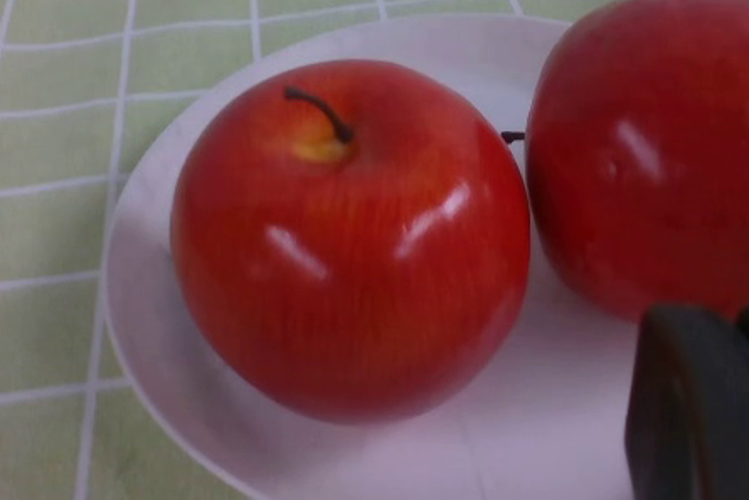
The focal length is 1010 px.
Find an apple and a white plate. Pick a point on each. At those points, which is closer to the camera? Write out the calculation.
Apple: at (350, 229), depth: about 20.0 cm
White plate: at (514, 468), depth: about 23.3 cm
Comparison: 20.0 < 23.3
Closer: apple
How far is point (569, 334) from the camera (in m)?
0.26
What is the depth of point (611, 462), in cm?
23.2
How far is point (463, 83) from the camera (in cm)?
33.3
